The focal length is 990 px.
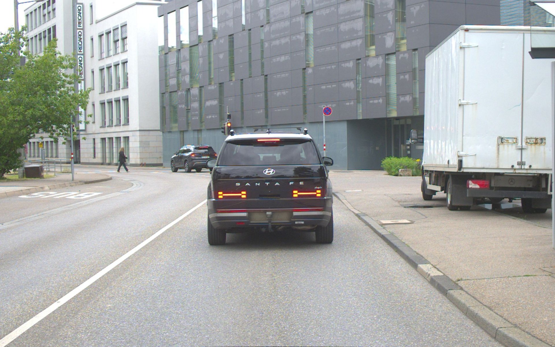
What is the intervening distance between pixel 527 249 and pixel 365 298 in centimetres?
383

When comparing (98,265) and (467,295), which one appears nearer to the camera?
(467,295)

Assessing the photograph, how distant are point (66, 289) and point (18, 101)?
36.4m

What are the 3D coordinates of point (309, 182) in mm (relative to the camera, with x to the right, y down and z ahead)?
(478, 167, 13877)

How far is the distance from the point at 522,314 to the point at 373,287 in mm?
2516

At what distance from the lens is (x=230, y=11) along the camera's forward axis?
70623 mm

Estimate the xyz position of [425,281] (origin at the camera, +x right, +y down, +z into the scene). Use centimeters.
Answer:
(167, 123, 1103)

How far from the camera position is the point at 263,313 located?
914 centimetres

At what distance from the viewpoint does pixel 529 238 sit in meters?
14.1

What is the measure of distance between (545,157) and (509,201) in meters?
2.36

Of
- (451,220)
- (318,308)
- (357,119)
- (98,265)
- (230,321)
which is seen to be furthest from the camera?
(357,119)

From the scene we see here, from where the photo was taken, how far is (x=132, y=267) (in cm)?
1239

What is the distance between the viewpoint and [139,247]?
14.9 meters

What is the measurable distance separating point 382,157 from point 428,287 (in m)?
45.0

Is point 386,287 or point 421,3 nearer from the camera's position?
point 386,287

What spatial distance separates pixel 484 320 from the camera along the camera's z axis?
843 centimetres

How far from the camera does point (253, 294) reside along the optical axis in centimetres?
1015

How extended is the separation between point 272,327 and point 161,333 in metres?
0.93

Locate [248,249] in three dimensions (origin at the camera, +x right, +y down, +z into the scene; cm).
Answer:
(-39, 115, 1433)

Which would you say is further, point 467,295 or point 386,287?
point 386,287

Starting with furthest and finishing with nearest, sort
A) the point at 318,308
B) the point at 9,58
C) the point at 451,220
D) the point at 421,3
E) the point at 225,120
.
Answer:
the point at 225,120
the point at 421,3
the point at 9,58
the point at 451,220
the point at 318,308

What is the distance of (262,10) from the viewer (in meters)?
65.4

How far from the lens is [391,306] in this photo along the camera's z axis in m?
9.44
